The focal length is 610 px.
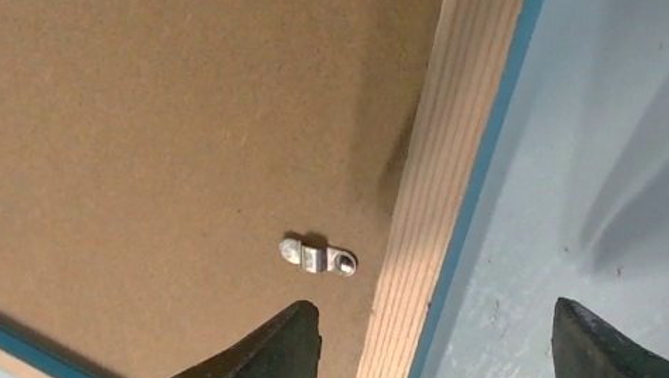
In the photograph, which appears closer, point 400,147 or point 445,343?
point 400,147

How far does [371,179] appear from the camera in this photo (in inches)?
6.01

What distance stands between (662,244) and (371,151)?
0.237ft

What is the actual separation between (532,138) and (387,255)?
4.5 centimetres

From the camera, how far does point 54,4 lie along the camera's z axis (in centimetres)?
18.0

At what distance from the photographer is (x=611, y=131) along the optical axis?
12.5cm

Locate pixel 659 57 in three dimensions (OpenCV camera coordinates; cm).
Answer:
(6.5, -2.7, 11.4)

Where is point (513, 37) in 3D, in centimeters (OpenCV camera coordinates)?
(3.5, -2.9, 11.7)

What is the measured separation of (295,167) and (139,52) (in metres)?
0.051

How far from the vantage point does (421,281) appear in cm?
14.7

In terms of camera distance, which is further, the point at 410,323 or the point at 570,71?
the point at 410,323

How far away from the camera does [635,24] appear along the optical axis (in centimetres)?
11.4

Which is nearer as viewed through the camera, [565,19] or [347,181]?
[565,19]

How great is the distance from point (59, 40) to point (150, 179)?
0.044 m

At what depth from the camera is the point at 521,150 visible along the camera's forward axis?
138 mm

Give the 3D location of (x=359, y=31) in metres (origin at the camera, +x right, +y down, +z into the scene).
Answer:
(0.006, -0.034, 0.138)

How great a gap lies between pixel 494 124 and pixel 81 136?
0.421 feet

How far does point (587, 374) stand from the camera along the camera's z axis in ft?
0.339

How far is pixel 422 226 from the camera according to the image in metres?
0.141

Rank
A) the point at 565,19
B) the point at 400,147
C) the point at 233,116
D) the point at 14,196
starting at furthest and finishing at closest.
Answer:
1. the point at 14,196
2. the point at 233,116
3. the point at 400,147
4. the point at 565,19

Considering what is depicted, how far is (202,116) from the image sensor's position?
0.559 feet

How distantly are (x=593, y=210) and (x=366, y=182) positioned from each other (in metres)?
0.056

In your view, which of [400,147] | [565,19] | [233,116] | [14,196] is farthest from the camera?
[14,196]
